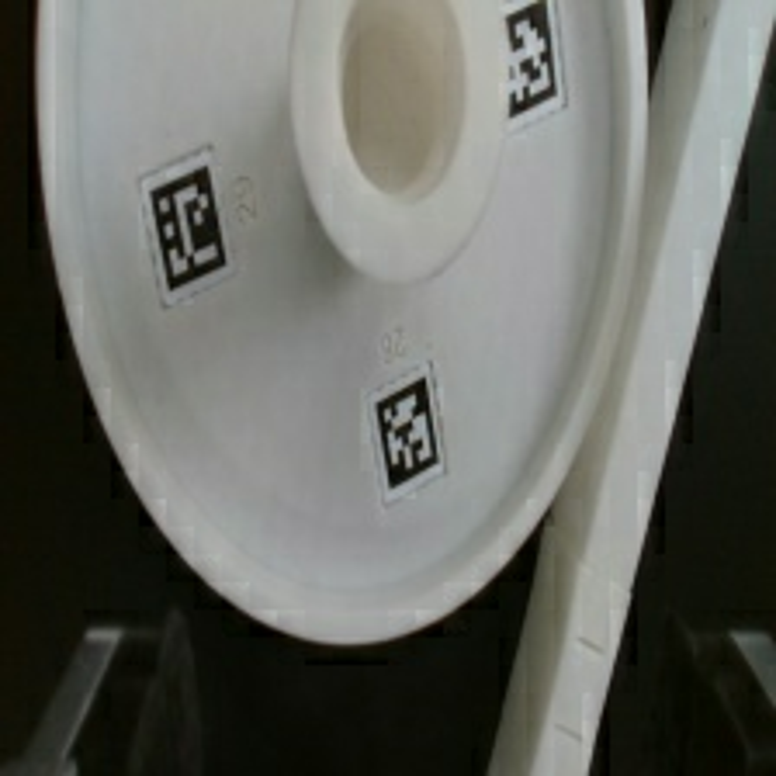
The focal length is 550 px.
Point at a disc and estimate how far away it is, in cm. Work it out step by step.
Location: (344, 455)
Edges: (71, 322), (618, 322)
Size in the image = 618 - 71 = 547 px
Actual size: about 19.0 cm
Depth = focal length * actual size / size in the image = 550 * 19.0 / 547 = 19.1 cm
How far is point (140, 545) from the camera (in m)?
0.202
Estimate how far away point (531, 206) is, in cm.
20.7
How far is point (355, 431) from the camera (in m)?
0.206
